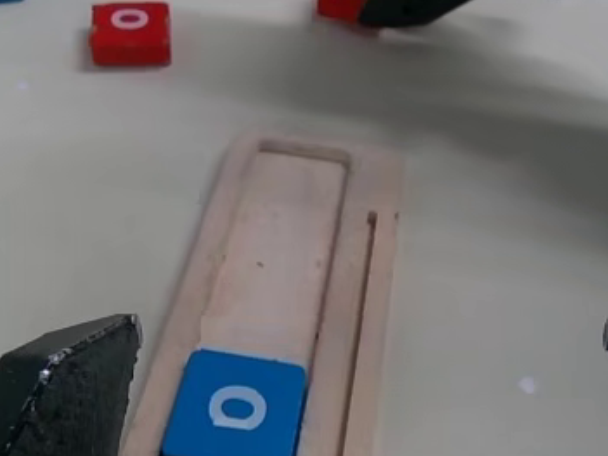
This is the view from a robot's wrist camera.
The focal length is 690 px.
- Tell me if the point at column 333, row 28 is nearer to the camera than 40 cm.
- yes
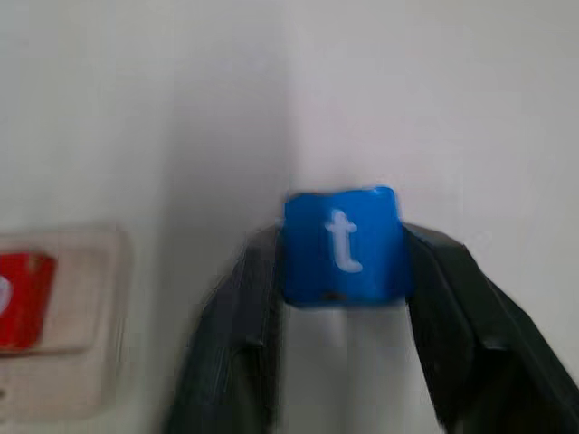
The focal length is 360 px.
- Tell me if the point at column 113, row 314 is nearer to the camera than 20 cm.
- yes
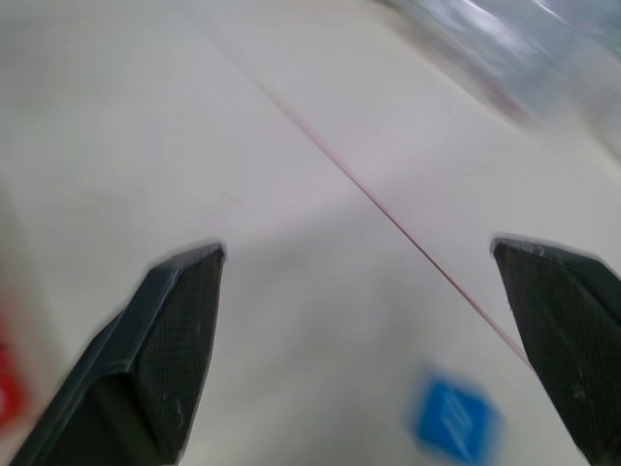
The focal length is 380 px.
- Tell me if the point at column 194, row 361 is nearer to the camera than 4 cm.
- no
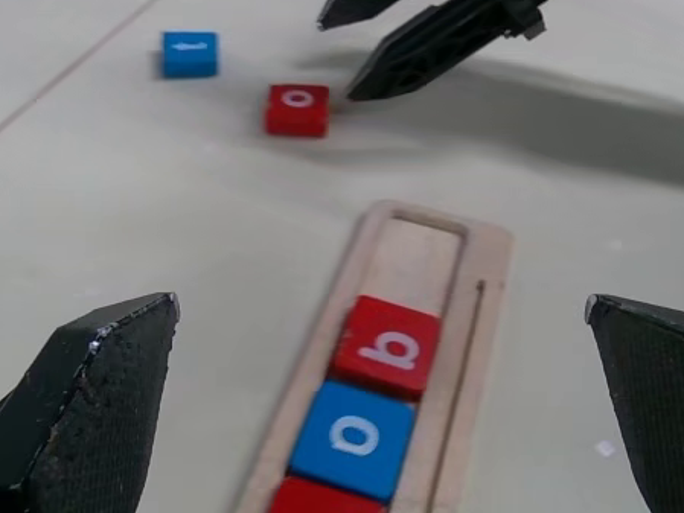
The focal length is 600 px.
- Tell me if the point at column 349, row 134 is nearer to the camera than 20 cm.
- no
